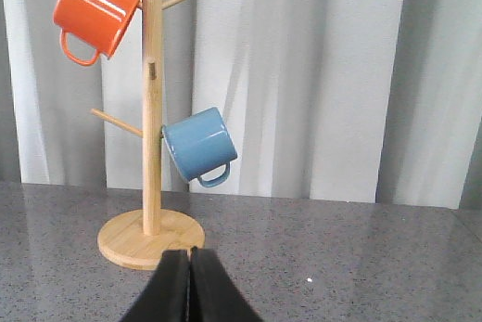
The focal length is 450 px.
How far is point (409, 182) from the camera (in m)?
0.675
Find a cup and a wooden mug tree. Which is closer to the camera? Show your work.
Cup: pixel (199, 143), depth ≈ 49.5 cm
Wooden mug tree: pixel (133, 238), depth ≈ 54.7 cm
Comparison: 49.5 < 54.7
Closer to the camera: cup
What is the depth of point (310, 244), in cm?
57.1
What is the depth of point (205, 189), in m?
0.698
